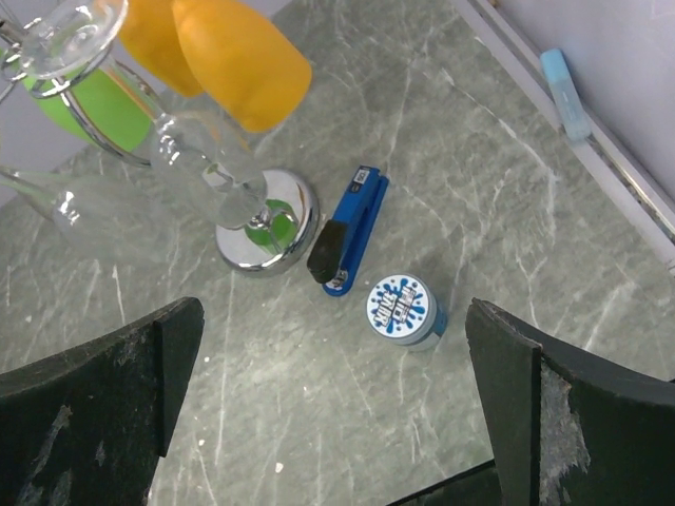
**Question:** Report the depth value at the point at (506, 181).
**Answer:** approximately 48.5 cm

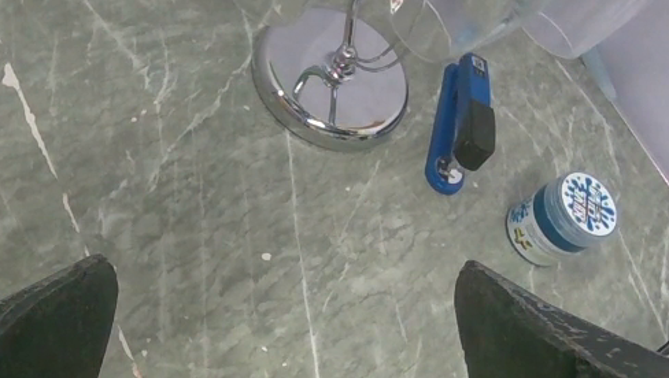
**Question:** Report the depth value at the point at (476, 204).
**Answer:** approximately 54.6 cm

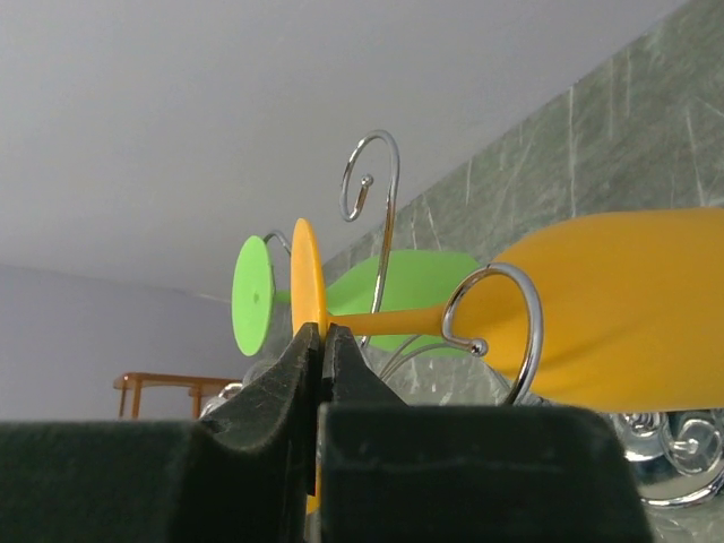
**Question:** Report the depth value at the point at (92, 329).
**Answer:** approximately 89.6 cm

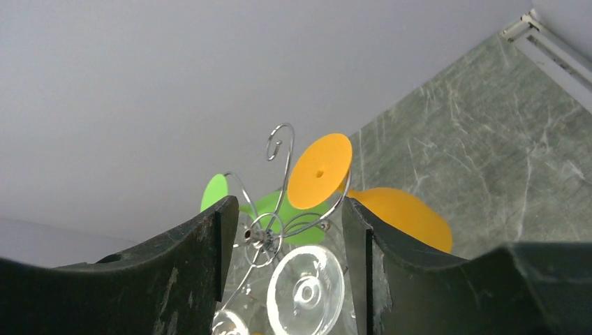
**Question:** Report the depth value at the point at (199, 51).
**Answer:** approximately 51.9 cm

